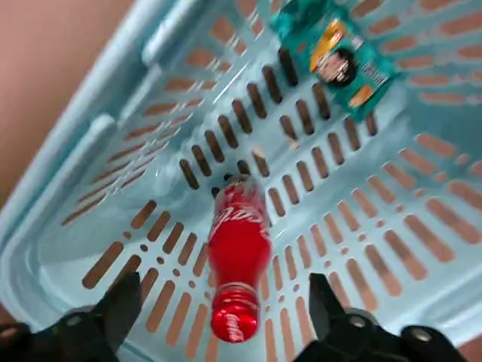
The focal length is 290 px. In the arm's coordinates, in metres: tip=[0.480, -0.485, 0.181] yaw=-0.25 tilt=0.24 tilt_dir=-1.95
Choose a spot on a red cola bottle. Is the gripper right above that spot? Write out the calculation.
Red cola bottle: pixel (237, 275)
Spot straight below the gripper: (235, 220)
Error right in the picture ≈ 0.004 m
Error up in the picture ≈ -0.013 m
Picture right, in the arm's axes = (cos(yaw), sin(yaw)) = (cos(-0.25), sin(-0.25)) = (0.969, -0.247)
Picture up, in the arm's axes = (-sin(yaw), cos(yaw)) = (0.247, 0.969)
Move = error right × picture right + error up × picture up = 0.004 × (0.969, -0.247) + (-0.013) × (0.247, 0.969) = (0.001, -0.014) m
New position = tip + move = (0.480, -0.485) + (0.001, -0.014) = (0.481, -0.499) m
Distance to move = √(0.001² + (-0.014)²) = 0.014 m
Lined up (within 0.02 m)? 0.014 < 0.02, so yes
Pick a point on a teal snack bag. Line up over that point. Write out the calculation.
Teal snack bag: pixel (335, 53)
Spot straight below the gripper: (235, 220)
Error right in the picture ≈ 0.082 m
Error up in the picture ≈ 0.119 m
Picture right, in the arm's axes = (cos(yaw), sin(yaw)) = (cos(-0.25), sin(-0.25)) = (0.969, -0.247)
Picture up, in the arm's axes = (-sin(yaw), cos(yaw)) = (0.247, 0.969)
Move = error right × picture right + error up × picture up = 0.082 × (0.969, -0.247) + 0.119 × (0.247, 0.969) = (0.109, 0.095) m
New position = tip + move = (0.480, -0.485) + (0.109, 0.095) = (0.589, -0.390) m
Distance to move = √(0.109² + 0.095²) = 0.145 m
Already lined up (within 0.02 m)? 0.145 ≥ 0.02, so no
